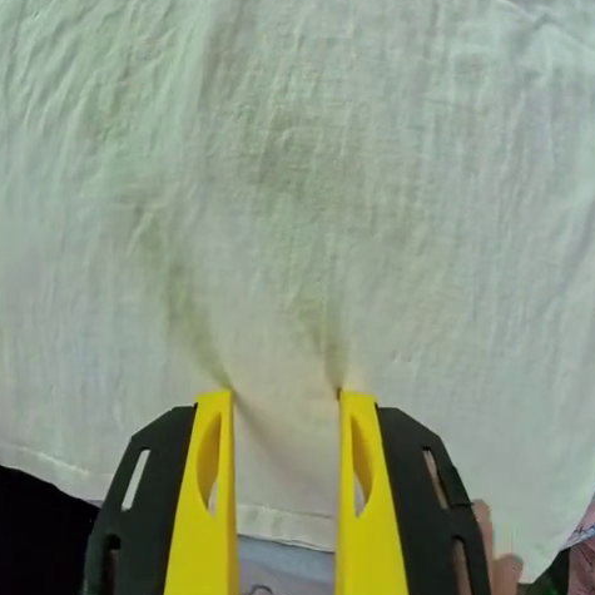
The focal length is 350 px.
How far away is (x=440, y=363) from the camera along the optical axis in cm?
18.7

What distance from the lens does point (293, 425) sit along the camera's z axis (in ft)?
0.638

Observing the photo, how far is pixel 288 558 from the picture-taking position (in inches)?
8.32

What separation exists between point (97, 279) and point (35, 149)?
96mm

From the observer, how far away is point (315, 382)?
0.190m

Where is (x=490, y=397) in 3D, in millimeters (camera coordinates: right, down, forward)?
(118, 53, 188)

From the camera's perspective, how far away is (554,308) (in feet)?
0.591

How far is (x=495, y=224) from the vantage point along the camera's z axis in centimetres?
17.6

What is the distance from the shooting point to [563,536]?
19.5 centimetres

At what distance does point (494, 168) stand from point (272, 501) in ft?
0.791

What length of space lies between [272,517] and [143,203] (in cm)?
21.2

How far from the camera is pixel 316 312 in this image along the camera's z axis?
18.5 cm

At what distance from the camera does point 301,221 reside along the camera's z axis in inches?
7.05

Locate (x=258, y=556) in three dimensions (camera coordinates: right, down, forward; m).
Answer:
(-0.029, 0.191, 0.211)

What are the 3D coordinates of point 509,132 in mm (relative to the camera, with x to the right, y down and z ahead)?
(112, -98, 169)

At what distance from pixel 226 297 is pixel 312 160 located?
82mm

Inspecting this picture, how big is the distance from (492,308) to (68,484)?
0.307 m

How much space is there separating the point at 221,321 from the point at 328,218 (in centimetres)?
7.7
